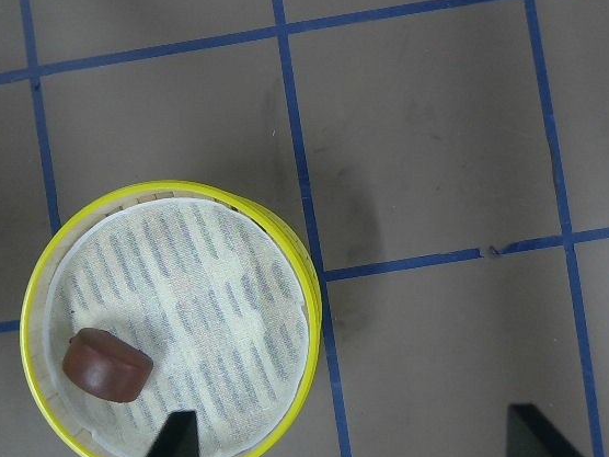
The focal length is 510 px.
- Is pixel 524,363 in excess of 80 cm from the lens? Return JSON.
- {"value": false}
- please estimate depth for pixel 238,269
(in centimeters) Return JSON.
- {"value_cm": 40.0}
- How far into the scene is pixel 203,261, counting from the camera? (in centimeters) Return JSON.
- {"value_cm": 40.1}
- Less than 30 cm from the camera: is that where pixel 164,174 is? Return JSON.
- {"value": false}
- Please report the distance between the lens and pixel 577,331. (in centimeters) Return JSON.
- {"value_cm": 47.4}
